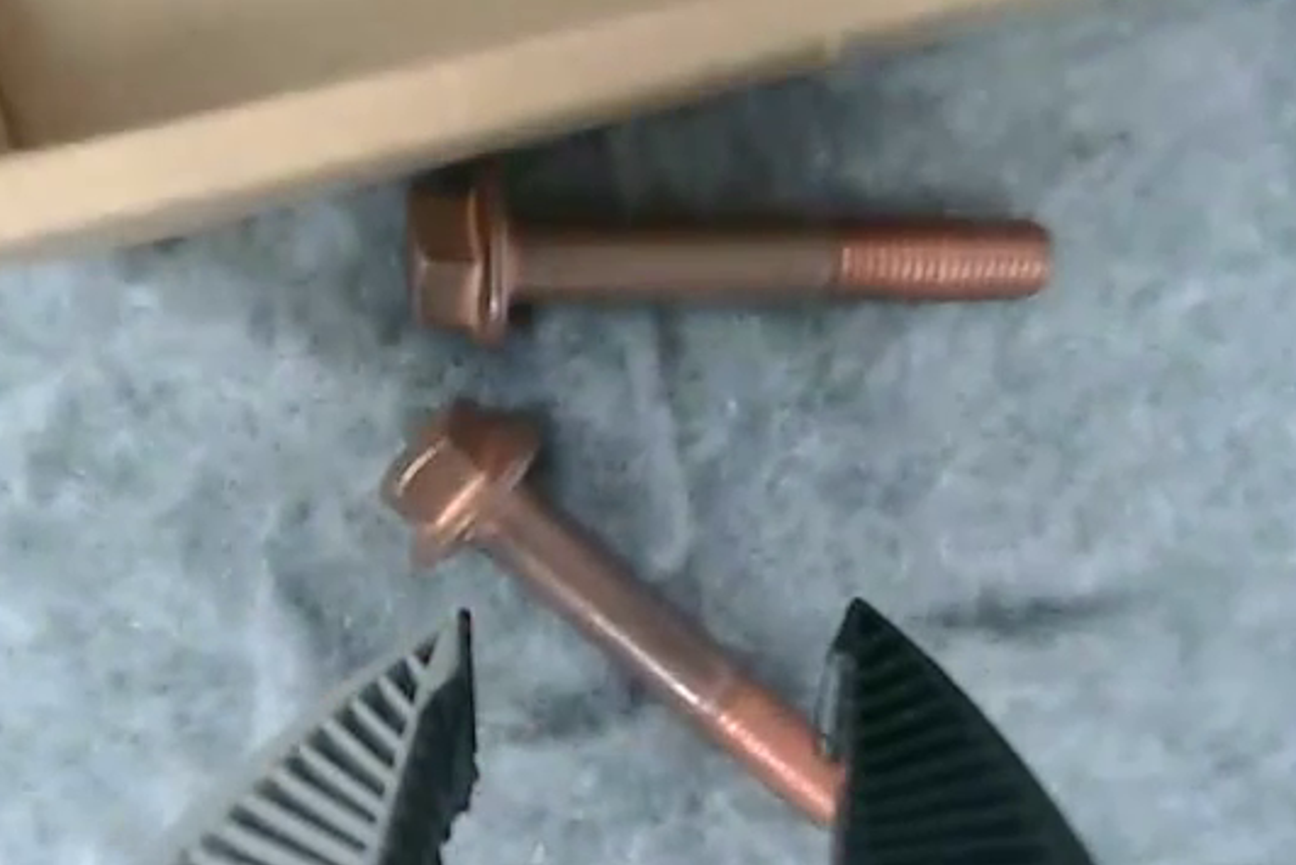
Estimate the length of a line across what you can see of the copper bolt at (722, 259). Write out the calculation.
Physical span ~ 8.1 cm
Endpoints: (410, 259), (1051, 259)
Span in pixels = 1051 - 410 = 641 px
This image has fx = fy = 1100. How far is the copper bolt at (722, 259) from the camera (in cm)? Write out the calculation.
Depth = focal length * physical span / span in pixels = 1100 * 8.1 / 641 = 13.9 cm
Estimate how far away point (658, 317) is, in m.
0.143
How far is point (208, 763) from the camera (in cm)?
14.6
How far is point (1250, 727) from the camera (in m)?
0.162
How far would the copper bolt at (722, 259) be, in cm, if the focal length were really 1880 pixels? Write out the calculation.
Depth = focal length * physical span / span in pixels = 1880 * 8.1 / 641 = 23.8 cm
